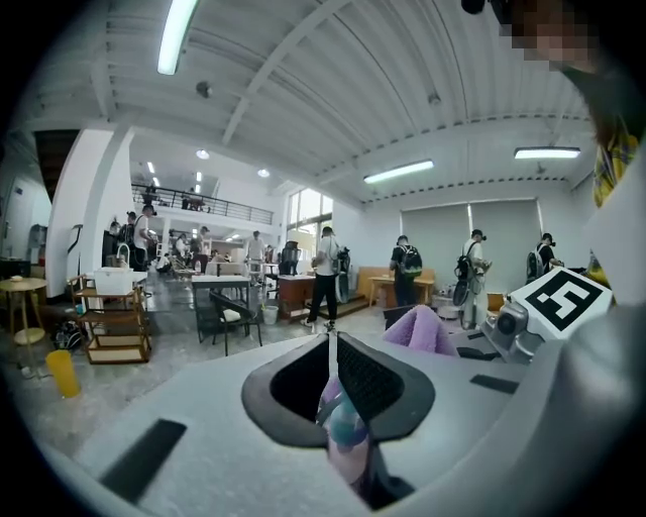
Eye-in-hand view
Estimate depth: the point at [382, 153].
83.3 inches
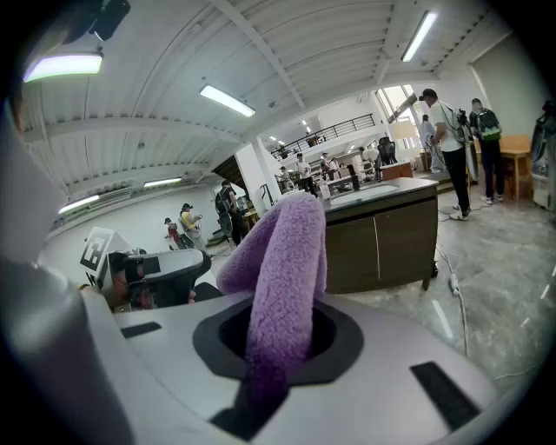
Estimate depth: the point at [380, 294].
29.2 inches
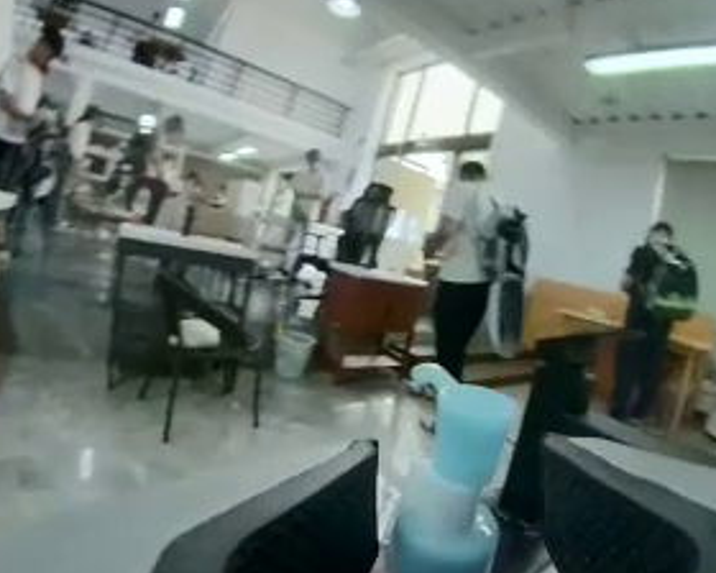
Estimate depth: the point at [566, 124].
145.0 inches
